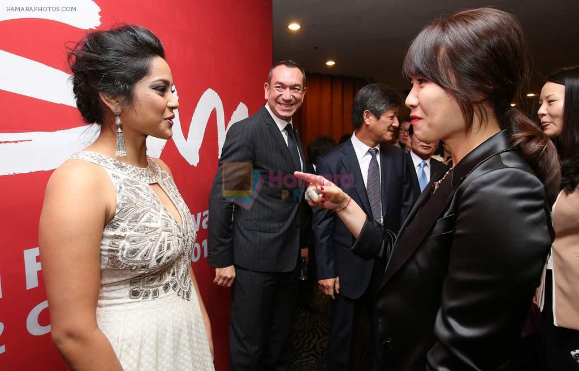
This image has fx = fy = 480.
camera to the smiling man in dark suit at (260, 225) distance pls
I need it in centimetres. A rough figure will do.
Its depth is about 174 centimetres.

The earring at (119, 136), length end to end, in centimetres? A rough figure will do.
About 10 centimetres.

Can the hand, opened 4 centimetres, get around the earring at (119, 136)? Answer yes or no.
yes

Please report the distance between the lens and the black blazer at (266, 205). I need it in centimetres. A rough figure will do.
Close to 175 centimetres.

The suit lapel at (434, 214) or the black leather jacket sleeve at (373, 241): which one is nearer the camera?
Going with the suit lapel.

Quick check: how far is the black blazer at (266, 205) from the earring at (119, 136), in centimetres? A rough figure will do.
That's roughly 77 centimetres.

